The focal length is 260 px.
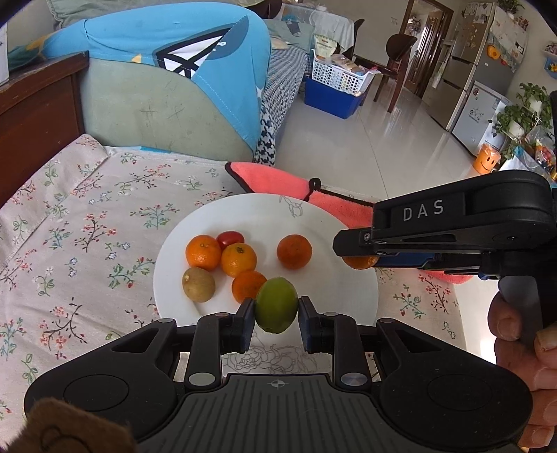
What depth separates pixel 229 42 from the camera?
253mm

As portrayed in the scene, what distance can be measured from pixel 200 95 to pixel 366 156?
3.565 ft

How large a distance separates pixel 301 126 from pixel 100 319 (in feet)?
4.447

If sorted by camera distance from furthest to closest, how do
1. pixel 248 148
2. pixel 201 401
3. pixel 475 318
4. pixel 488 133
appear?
pixel 488 133 → pixel 475 318 → pixel 248 148 → pixel 201 401

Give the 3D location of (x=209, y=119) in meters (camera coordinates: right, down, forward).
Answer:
(-0.098, -0.172, 0.332)

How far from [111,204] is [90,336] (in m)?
0.170

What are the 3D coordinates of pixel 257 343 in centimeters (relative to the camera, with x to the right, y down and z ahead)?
(-1.7, 7.9, 19.2)

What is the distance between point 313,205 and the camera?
29.3 centimetres

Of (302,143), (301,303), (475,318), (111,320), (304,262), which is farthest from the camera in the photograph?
(302,143)

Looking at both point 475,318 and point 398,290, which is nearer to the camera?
point 398,290

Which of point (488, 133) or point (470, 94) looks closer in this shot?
point (488, 133)

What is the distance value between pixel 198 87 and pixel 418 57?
5173mm

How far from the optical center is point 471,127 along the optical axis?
190.0 centimetres

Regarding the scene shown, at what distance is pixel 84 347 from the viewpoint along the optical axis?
15.6 centimetres

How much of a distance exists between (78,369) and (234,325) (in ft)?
0.226

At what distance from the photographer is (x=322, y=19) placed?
1.581 meters

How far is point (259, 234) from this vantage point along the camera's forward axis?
269 millimetres

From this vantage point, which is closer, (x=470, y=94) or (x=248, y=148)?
(x=248, y=148)

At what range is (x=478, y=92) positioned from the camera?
1.733 m

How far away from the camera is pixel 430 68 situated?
3.060 m

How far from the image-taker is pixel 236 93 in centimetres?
30.4

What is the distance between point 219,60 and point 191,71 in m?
0.041

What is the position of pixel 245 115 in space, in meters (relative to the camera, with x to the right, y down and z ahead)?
(-0.047, -0.174, 0.331)
